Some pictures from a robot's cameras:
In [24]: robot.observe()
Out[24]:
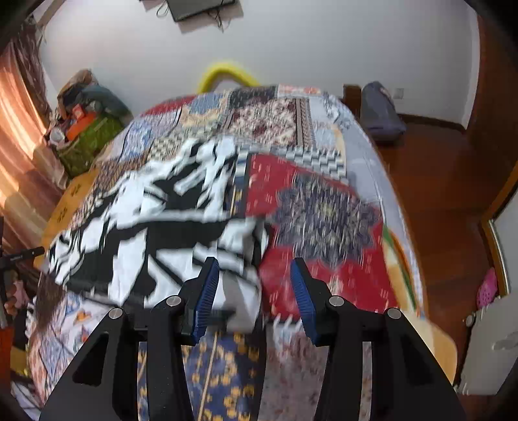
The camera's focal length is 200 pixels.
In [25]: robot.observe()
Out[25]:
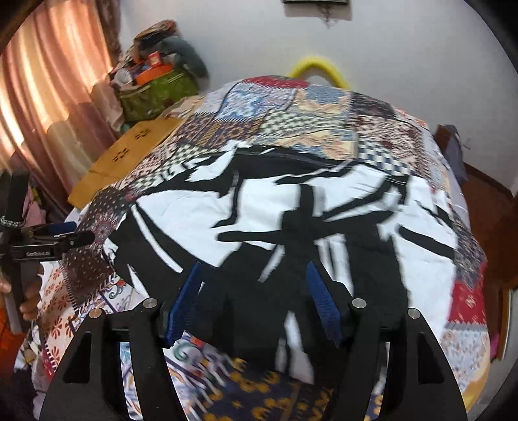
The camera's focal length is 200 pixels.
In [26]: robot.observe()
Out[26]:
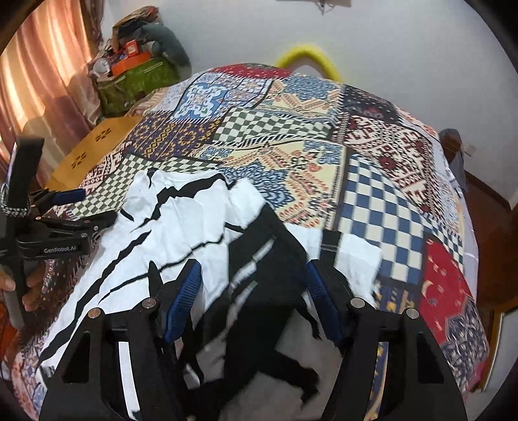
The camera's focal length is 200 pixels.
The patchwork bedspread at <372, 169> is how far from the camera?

20.1 cm

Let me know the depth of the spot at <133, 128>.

45.2 cm

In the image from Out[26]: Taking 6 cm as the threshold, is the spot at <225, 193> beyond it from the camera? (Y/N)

Y

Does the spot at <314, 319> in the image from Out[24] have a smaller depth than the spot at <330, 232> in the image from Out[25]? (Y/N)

Y

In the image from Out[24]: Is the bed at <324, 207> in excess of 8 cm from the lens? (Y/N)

Y

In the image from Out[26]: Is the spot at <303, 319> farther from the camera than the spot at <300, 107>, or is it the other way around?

The spot at <300, 107>

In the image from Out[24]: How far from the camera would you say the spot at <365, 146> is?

37.0 cm

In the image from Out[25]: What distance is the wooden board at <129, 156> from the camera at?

60.9 cm

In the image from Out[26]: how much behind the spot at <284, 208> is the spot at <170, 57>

84.1 cm

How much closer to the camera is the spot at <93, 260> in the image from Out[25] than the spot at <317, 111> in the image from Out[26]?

9.5 cm

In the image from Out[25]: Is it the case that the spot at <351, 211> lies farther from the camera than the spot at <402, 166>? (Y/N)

N

